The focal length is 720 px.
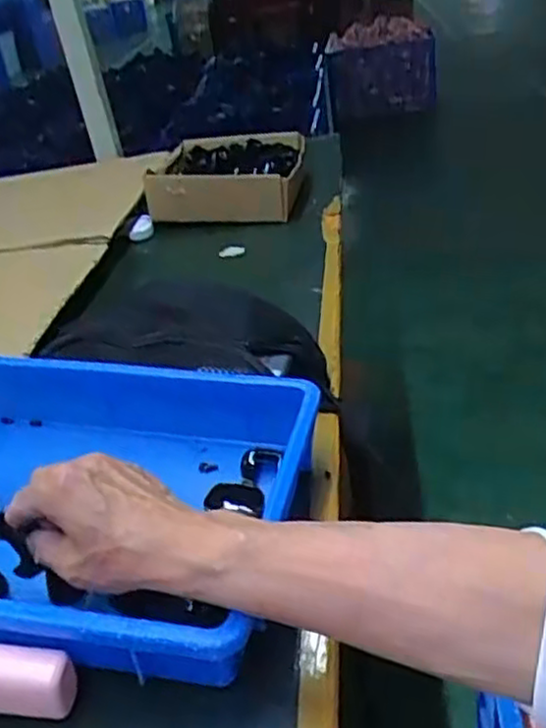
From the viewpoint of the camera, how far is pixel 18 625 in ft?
1.292

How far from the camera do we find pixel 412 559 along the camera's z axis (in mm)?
344

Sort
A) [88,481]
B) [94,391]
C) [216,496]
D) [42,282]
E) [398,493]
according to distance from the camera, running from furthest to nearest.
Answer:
[398,493] > [42,282] > [94,391] > [216,496] > [88,481]

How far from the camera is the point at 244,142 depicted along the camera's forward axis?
3.577 feet

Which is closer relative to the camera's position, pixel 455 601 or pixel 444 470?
pixel 455 601

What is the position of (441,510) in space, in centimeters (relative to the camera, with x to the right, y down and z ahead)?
(36.2, 31.4, 152.5)

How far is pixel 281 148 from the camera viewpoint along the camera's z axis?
3.440 feet

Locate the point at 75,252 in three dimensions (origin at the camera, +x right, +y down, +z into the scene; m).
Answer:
(-0.238, -0.133, 0.884)

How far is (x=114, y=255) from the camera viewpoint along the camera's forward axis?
0.918 meters

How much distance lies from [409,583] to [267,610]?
0.078 meters

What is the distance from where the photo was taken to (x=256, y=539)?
368mm

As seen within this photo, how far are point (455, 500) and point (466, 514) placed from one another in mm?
40

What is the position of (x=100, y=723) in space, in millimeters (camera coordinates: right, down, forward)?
(-98, 204, 401)

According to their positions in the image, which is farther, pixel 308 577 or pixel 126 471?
pixel 126 471

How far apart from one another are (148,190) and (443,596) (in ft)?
2.545

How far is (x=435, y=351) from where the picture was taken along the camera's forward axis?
69.17 inches

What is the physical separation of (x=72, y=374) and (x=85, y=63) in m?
0.853

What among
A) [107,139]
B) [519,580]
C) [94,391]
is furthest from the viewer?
[107,139]

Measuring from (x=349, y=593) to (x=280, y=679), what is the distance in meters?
0.095

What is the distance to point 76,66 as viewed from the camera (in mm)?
1269

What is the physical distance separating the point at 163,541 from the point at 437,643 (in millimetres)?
148

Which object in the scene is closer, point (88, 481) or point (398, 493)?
point (88, 481)

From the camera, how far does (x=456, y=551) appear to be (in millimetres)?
341
